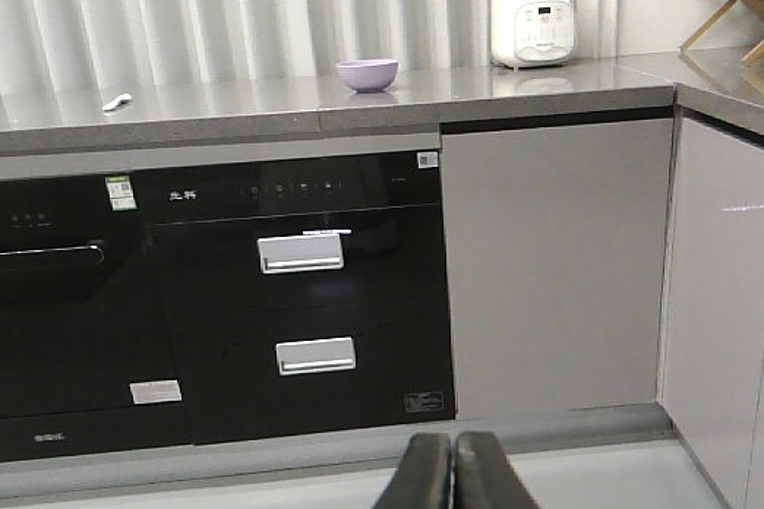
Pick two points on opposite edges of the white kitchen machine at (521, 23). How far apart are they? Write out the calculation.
Real span ≈ 20.7 cm
Edge pixels: (491, 23), (575, 23)
Span in pixels = 575 − 491 = 84 px
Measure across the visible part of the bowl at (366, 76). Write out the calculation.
Real span ≈ 11.9 cm
Edge pixels: (338, 76), (395, 76)
Span in pixels = 395 − 338 = 57 px
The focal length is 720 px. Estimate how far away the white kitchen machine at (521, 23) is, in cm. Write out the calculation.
Distance from the camera = focal length × real span / span in pixels = 720 × 20.7 / 84 = 177.4 cm
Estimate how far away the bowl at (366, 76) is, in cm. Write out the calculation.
Distance from the camera = focal length × real span / span in pixels = 720 × 11.9 / 57 = 150.3 cm
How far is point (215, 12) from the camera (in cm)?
188.6
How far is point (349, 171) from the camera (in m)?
1.42
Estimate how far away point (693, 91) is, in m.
1.31
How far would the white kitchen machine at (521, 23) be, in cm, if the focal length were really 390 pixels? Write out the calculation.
Distance from the camera = focal length × real span / span in pixels = 390 × 20.7 / 84 = 96.1 cm
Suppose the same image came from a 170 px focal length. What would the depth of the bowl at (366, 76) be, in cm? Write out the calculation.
Distance from the camera = focal length × real span / span in pixels = 170 × 11.9 / 57 = 35.5 cm
